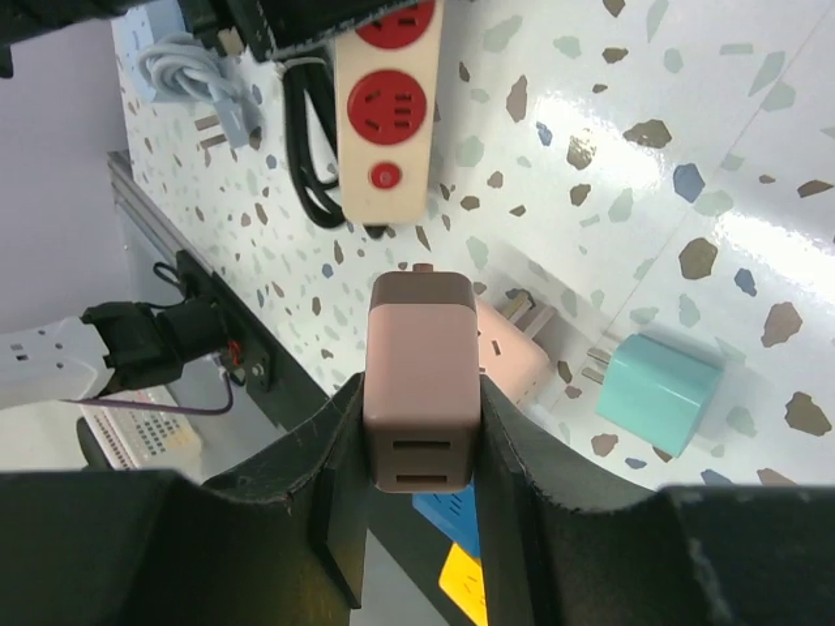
The small teal block at (659, 390) appears at a camera distance of 8.8 inches.
The red outlet at (386, 103) lies at roughly 9.2 inches from the camera.
The red outlet at (386, 103) is roughly 1.4 inches across.
